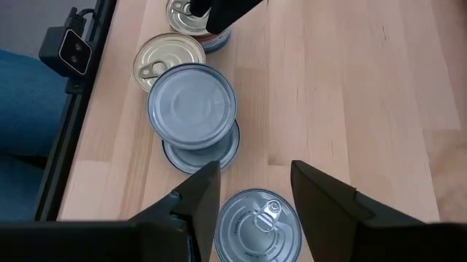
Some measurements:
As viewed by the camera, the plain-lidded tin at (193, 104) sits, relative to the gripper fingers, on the left.
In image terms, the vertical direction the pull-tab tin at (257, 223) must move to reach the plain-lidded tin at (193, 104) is up.
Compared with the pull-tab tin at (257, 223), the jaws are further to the left in the image.
